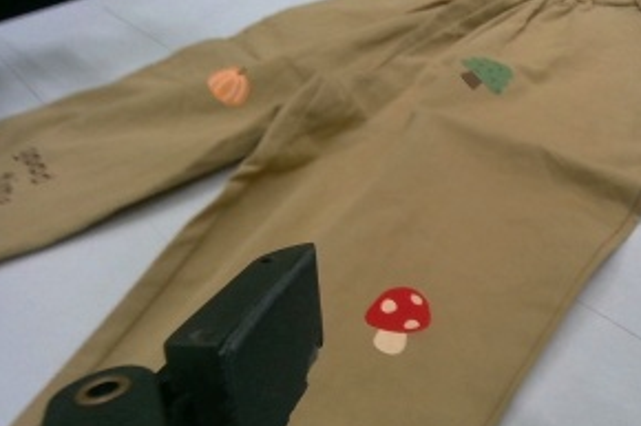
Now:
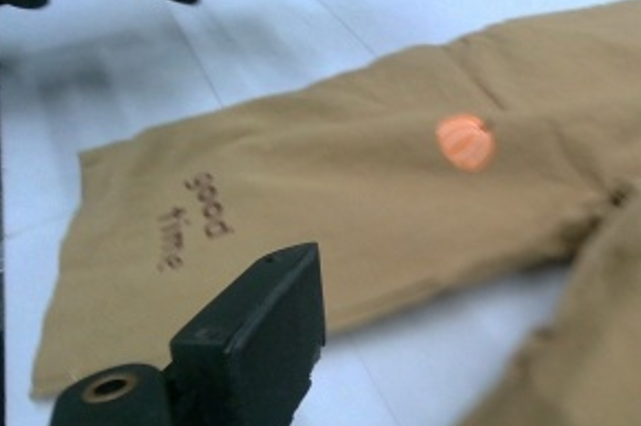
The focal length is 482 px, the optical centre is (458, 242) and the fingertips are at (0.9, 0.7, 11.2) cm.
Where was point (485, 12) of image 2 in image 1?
[264, 10]
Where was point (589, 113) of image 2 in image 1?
[313, 49]
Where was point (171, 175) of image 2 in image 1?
[1, 154]
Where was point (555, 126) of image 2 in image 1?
[289, 62]
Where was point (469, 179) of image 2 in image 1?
[236, 111]
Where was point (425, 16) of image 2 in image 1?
[218, 22]
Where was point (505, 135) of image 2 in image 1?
[255, 75]
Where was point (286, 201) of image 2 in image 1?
[97, 151]
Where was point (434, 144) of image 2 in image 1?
[207, 91]
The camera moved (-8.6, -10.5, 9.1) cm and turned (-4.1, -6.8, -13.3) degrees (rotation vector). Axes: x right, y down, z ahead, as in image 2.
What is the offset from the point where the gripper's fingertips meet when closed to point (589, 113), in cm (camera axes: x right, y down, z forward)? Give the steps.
In image 1: (313, 49)
Lens distortion: small
Corrected for the turn = (313, 49) rotated by (4.1, 6.8, 13.3) degrees = (421, -9)
Shift in x = 421 - 589 = -168 px
Pixels from centre = 421 - 458 = -37 px
Depth = (focal length × move right - pixels from centre × move ahead) / shift = (482 × (-8.6) - (-37) × 9.1) / (-168) = (-4145.2 - (-336.7)) / (-168) = -3808.5 / (-168) = 22.7 cm
Right of the camera = (x - centre x) × depth / focal length = (589 - 458) × 22.7 / 482 = 6.2 cm
Down from the camera = (y - centre y) × depth / focal length = (113 - 242) × 22.7 / 482 = -6.1 cm
From the fingertips = (right, down, depth) - fingertips = (6.2, -6.1, 22.7) - (0.9, 0.7, 11.2) = (5.3, -6.8, 11.5) cm
Between the fingers? no
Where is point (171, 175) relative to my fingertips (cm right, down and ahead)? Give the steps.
In image 1: (1, 154)
Lens distortion: small
Corrected for the turn = (1, 154) rotated by (4.1, 6.8, 13.3) degrees = (123, 38)
Shift in y = 38 - 175 = -137 px
Pixels from centre = 38 - 242 = -204 px
Depth = (focal length × move down - pixels from centre × move ahead) / shift = (482 × (-10.5) - (-204) × 9.1) / (-137) = (-5061 - (-1856.4)) / (-137) = -3204.6 / (-137) = 23.4 cm
Right of the camera ≈ -14.1 cm
Down from the camera ≈ -3.2 cm
From the fingertips = (right, down, depth) - fingertips = (-14.1, -3.2, 23.4) - (0.9, 0.7, 11.2) = (-15.0, -3.9, 12.2) cm
Between the fingers? no
